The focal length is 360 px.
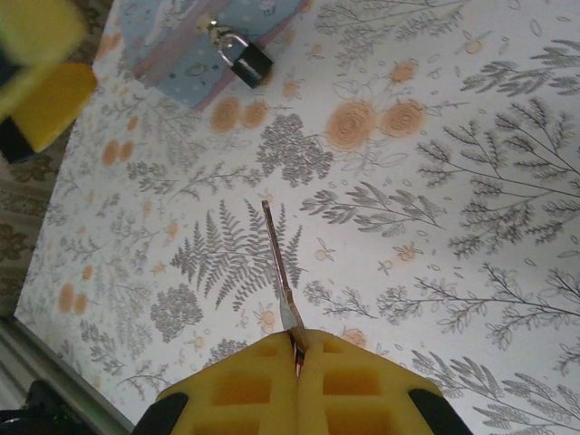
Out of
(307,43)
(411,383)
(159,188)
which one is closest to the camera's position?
(411,383)

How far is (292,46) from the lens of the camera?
1.095 ft

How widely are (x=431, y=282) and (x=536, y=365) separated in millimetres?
67

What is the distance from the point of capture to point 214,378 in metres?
0.07

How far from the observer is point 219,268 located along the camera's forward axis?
323 mm

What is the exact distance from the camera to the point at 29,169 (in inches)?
23.63

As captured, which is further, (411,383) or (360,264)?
(360,264)

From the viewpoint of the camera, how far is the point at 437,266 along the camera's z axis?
22.1 centimetres

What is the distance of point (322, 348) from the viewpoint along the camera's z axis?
0.264 ft

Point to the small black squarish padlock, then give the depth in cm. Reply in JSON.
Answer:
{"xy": [245, 59], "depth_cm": 32.8}

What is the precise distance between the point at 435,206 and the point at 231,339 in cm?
19.5

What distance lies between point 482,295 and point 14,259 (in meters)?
0.71

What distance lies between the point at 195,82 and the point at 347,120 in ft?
0.56

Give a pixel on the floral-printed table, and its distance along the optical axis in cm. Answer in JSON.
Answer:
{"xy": [471, 181], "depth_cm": 22.1}

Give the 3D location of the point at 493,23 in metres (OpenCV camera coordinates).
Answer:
(0.134, -0.130, 0.234)

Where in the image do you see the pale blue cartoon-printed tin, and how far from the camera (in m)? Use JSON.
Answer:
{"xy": [181, 45], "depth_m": 0.318}

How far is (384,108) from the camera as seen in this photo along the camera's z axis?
0.27m

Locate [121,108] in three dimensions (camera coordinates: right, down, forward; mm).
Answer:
(-240, -153, 493)

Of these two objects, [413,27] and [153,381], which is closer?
[413,27]

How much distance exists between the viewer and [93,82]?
18.1 cm
